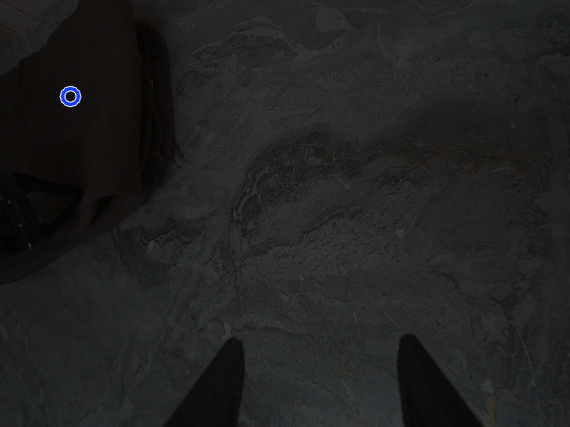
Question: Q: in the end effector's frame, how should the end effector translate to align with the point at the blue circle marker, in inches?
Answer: 11.0 to the left; 0.6 up

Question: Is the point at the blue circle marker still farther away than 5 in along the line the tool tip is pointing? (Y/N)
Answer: Y

